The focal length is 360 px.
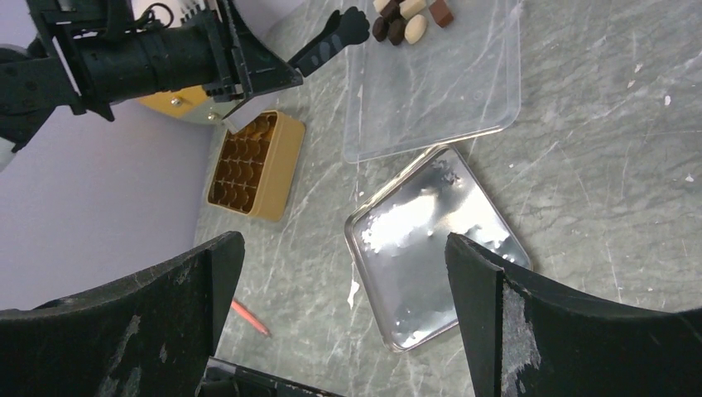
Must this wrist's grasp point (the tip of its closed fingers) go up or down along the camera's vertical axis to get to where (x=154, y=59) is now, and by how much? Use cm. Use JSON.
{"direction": "up", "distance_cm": 14.2}

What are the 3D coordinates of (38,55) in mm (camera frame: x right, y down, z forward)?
(-258, -115, 287)

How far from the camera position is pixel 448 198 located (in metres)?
0.400

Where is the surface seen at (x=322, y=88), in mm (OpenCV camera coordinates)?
(-60, -186, 618)

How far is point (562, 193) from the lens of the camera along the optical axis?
322mm

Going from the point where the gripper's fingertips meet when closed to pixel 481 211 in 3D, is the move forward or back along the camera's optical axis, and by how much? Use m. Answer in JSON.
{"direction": "forward", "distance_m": 0.220}

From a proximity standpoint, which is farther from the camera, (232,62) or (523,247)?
(232,62)

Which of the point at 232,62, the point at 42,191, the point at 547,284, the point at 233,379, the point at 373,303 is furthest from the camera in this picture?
the point at 42,191

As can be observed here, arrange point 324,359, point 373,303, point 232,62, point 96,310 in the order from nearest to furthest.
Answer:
point 96,310 → point 232,62 → point 373,303 → point 324,359

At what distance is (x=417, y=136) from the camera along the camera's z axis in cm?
45.2

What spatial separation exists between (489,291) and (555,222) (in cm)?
26.2

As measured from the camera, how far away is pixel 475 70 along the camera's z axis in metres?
0.417

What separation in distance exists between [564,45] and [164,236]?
31.77 inches

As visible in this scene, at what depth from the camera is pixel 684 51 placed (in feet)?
0.942

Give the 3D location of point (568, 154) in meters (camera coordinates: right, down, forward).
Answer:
(0.193, -0.039, 0.327)

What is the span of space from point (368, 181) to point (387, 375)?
240 mm

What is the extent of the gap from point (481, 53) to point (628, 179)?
21.3cm

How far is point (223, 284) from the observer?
127 mm

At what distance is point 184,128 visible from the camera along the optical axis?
33.77 inches

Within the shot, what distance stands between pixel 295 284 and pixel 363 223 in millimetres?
155

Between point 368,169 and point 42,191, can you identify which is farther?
point 42,191

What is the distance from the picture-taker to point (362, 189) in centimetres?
49.5

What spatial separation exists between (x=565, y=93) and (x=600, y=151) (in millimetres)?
69

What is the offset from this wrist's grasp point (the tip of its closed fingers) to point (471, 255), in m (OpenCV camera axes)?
(0.043, 0.000, -0.033)

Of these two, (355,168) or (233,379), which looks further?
(233,379)

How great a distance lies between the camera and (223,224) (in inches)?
29.18

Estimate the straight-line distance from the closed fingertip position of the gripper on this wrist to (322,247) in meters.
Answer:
0.380
